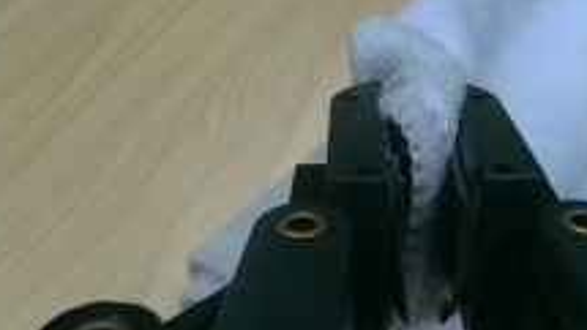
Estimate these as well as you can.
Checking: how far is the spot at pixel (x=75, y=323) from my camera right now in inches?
2.7 inches.
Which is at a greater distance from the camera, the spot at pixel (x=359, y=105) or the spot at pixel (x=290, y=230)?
The spot at pixel (x=359, y=105).
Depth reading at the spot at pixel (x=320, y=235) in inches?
2.9 inches.
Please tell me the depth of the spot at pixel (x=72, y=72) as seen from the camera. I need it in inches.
10.4 inches.
